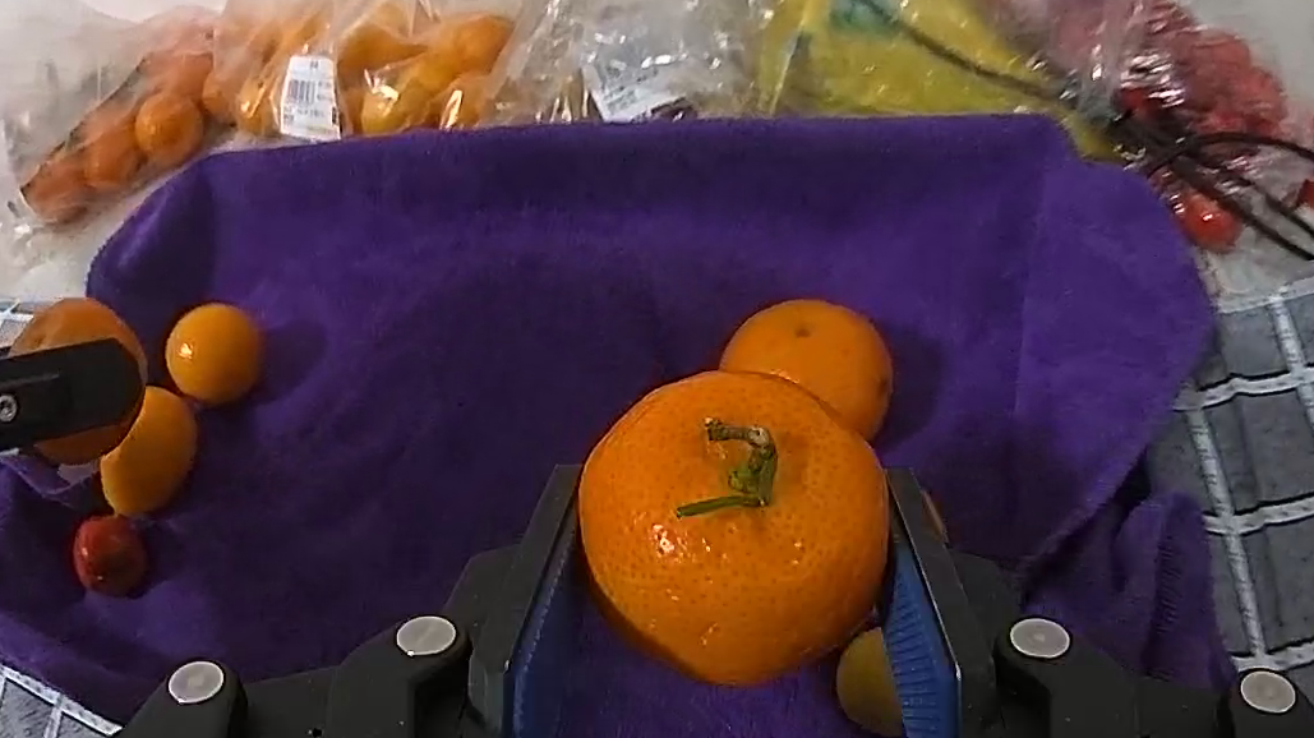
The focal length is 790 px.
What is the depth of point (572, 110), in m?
0.274
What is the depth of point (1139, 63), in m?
0.239
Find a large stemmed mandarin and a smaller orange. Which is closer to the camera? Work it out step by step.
Large stemmed mandarin: pixel (734, 527), depth ≈ 9.0 cm
Smaller orange: pixel (811, 359), depth ≈ 17.9 cm
Compare the depths: 9.0 < 17.9
Closer: large stemmed mandarin
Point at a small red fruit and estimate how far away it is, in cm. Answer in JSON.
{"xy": [109, 553], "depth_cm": 16.7}
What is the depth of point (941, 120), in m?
0.230
